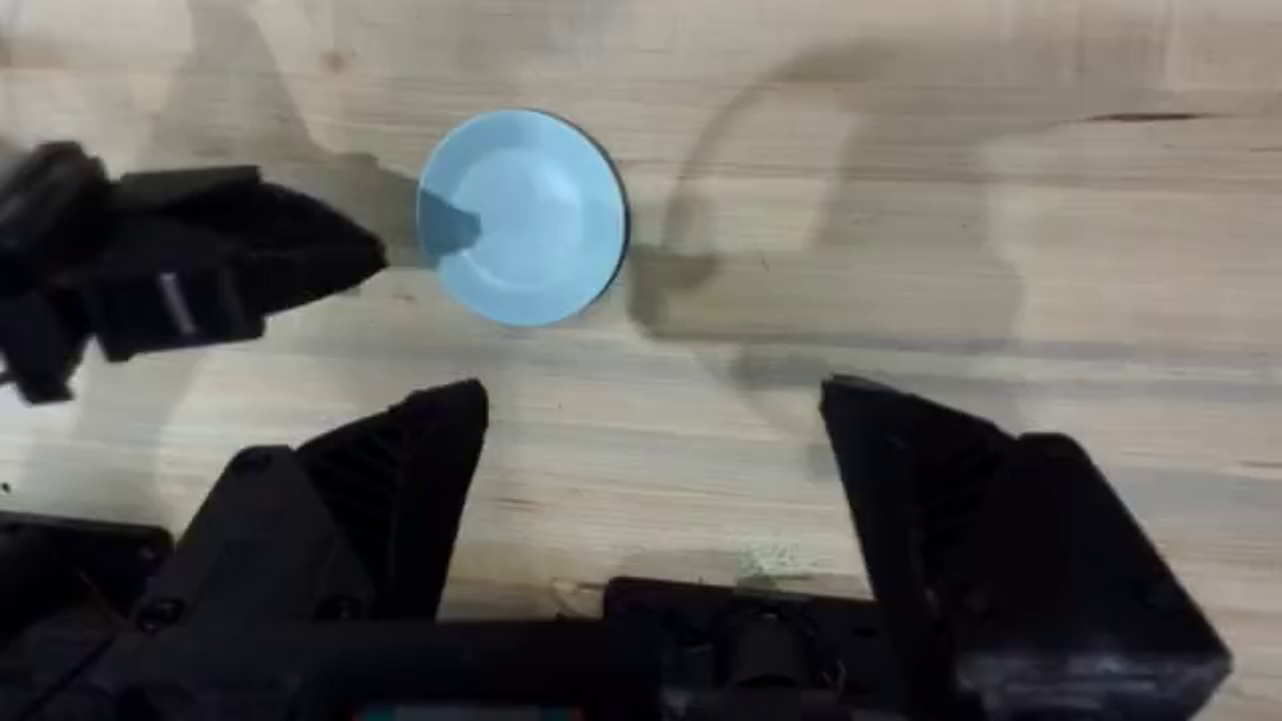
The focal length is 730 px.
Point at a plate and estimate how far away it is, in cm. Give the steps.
Location: (523, 209)
Edge pixels: (521, 111), (521, 325)
Apparent size = 325 − 111 = 214 px
Real size ≈ 11.4 cm
Depth = focal length × real size ÷ apparent size = 730 × 11.4 ÷ 214 = 38.9 cm
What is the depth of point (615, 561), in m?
0.449
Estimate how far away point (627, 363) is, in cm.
41.3
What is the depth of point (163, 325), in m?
0.262
